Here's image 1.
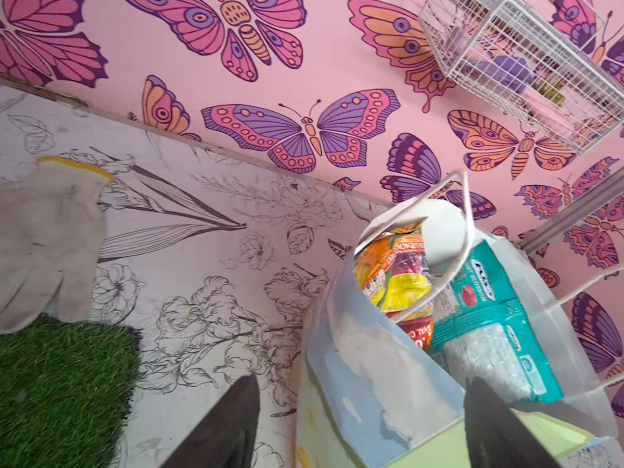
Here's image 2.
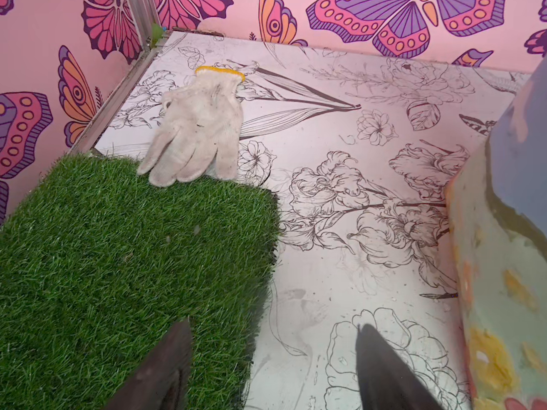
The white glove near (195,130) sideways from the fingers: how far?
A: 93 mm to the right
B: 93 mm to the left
B
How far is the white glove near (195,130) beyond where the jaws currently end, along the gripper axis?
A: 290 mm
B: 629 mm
A
